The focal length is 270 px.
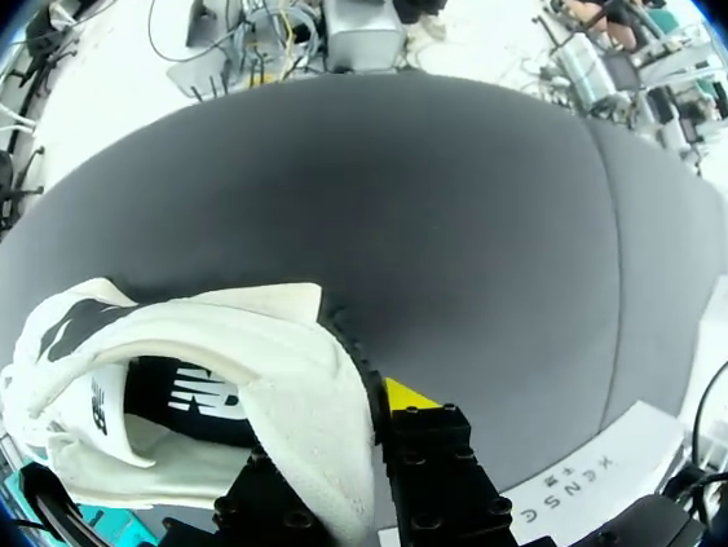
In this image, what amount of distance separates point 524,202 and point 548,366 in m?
0.129

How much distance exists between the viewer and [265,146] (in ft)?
0.488

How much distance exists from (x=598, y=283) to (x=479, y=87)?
0.631 feet

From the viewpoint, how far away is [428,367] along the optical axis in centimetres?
16.2

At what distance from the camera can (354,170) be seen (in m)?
0.154

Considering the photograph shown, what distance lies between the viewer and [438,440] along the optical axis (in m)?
0.075

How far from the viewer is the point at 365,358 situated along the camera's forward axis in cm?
15.8

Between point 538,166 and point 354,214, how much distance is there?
146mm

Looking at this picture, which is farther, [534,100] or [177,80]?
[177,80]

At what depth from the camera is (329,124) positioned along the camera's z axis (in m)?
0.152

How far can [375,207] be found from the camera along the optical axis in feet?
0.511

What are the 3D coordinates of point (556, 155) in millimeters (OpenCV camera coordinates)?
(157, -97, 167)

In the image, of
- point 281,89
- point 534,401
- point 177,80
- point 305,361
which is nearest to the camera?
point 305,361

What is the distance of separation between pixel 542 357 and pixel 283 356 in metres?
0.189

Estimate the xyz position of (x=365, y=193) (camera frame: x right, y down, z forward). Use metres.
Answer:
(0.001, -0.047, 0.155)

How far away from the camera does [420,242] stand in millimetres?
159

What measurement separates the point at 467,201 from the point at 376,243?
65mm

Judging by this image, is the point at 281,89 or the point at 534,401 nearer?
the point at 281,89

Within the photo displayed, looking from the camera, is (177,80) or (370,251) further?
(177,80)

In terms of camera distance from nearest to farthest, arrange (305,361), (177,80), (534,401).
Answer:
(305,361), (534,401), (177,80)

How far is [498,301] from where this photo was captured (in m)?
0.165

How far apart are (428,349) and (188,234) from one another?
0.552 ft

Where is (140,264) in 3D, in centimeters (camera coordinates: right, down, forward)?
(-15.5, -0.7, 14.3)
